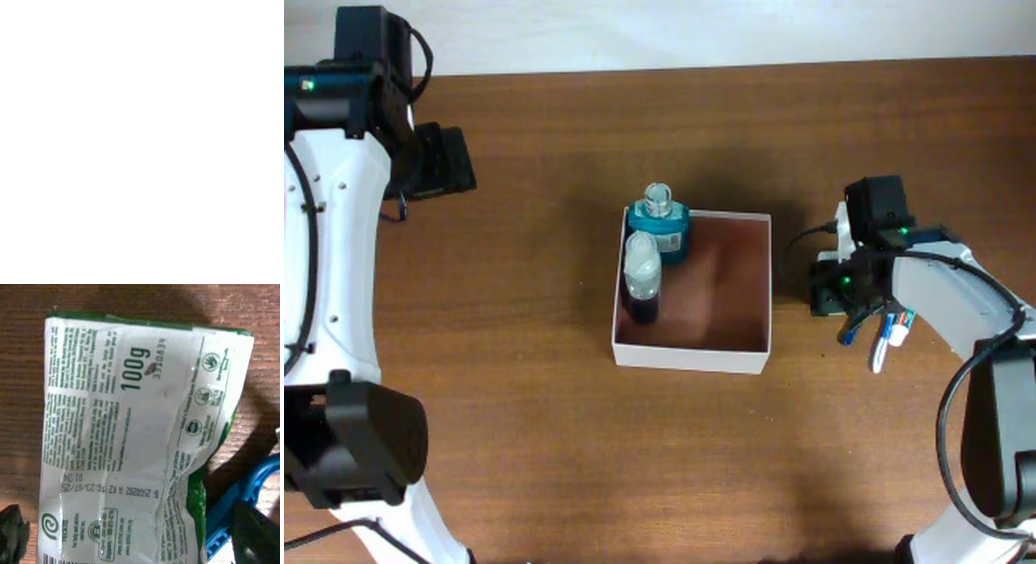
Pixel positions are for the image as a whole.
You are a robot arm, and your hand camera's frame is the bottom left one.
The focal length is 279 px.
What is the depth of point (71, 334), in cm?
7.4
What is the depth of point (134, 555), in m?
0.08
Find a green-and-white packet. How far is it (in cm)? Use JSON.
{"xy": [134, 436], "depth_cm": 7.5}
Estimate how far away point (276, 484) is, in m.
0.11
